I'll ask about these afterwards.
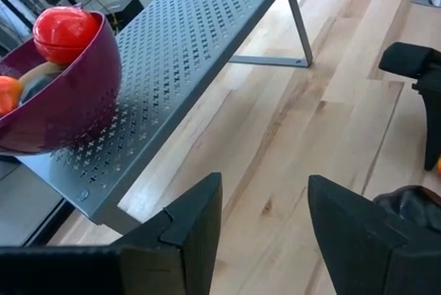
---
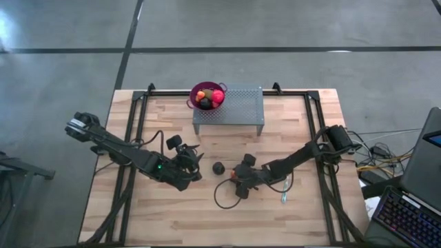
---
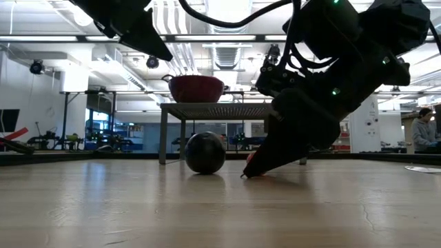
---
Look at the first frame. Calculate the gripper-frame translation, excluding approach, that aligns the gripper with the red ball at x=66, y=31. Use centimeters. left: 15.4cm / up: 5.4cm
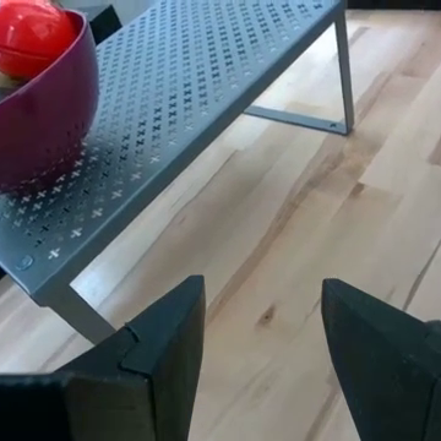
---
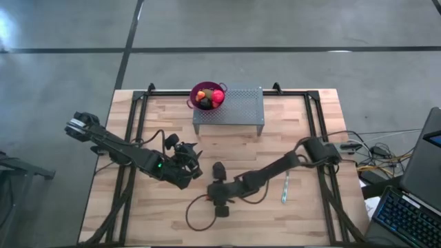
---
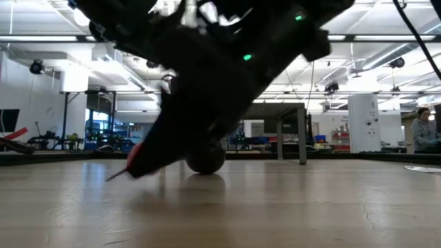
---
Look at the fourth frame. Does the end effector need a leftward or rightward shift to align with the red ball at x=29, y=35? left
